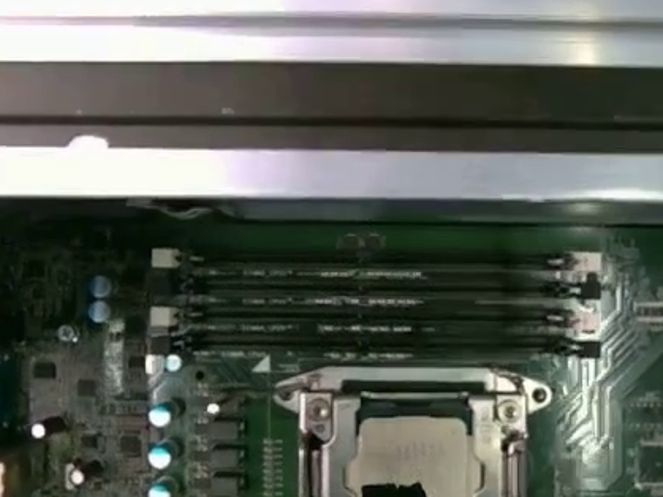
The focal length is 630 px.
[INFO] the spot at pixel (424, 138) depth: 85 mm
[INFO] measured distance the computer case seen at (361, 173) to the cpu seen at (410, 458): 163 mm
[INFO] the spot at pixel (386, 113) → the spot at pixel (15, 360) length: 207 mm
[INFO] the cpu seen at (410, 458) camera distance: 222 mm
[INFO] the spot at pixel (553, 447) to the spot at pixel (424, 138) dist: 183 mm
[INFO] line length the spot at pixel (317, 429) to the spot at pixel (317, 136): 166 mm
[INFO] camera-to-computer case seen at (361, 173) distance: 85 mm
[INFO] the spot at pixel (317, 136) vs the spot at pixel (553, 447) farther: The spot at pixel (553, 447)
